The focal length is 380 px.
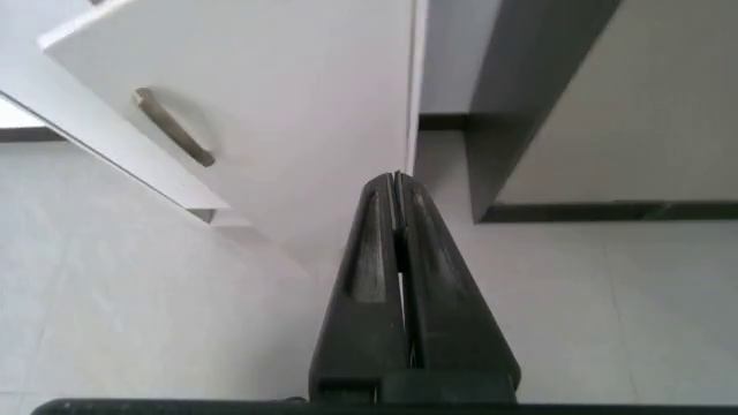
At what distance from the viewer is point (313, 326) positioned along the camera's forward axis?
0.89 meters

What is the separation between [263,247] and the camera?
95.3 centimetres

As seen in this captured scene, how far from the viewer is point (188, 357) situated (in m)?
0.89

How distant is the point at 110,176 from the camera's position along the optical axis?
1052 mm

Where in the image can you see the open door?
(288, 104)
